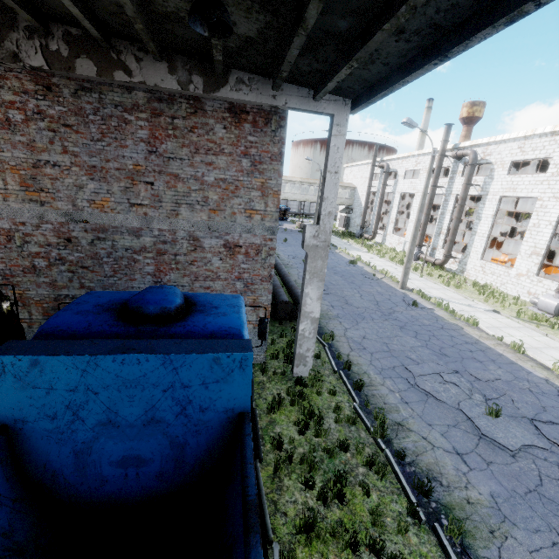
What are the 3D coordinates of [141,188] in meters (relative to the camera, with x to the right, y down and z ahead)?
(-3.63, -2.40, 7.34)

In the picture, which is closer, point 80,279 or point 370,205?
point 80,279

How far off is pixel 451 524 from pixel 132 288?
356 inches

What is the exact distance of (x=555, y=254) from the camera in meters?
33.8

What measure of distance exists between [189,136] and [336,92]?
150 inches

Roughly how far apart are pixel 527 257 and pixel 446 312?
9.27 meters

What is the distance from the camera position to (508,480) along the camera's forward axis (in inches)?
246

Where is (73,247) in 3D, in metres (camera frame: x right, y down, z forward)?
(-5.53, -0.86, 7.51)

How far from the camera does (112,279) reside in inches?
312

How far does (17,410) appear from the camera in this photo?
10.1 ft

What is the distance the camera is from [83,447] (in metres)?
3.25

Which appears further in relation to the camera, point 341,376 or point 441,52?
point 341,376

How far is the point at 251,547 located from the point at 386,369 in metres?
8.83

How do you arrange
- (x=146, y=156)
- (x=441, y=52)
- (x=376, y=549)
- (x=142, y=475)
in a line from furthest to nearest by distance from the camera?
(x=146, y=156) → (x=376, y=549) → (x=441, y=52) → (x=142, y=475)

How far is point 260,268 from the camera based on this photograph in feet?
28.1

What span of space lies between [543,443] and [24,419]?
1098 cm

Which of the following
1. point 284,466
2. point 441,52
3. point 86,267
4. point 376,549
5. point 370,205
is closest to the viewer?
point 441,52

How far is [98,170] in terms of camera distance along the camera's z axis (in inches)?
278

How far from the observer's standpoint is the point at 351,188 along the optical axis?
1829 inches

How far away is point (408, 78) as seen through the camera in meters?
4.81

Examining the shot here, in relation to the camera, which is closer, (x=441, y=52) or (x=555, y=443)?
(x=441, y=52)

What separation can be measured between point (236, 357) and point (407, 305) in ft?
50.3

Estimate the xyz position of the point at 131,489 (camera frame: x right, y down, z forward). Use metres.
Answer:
(-1.82, 2.58, 3.43)
